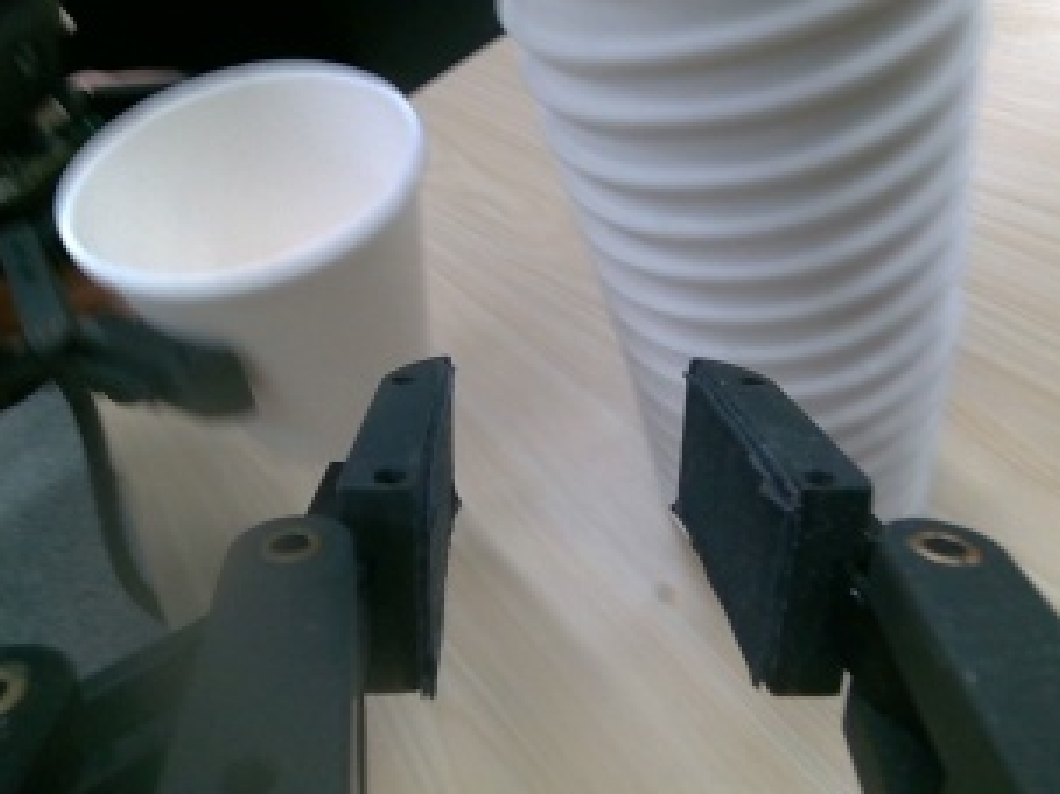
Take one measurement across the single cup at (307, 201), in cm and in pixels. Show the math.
Real size ≈ 8.3 cm
Edges: (181, 333), (406, 99)
Size in pixels = √((406 − 181)² + (333 − 99)²) = 325 px
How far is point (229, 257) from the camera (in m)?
0.217
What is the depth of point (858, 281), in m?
0.151
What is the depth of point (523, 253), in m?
0.391
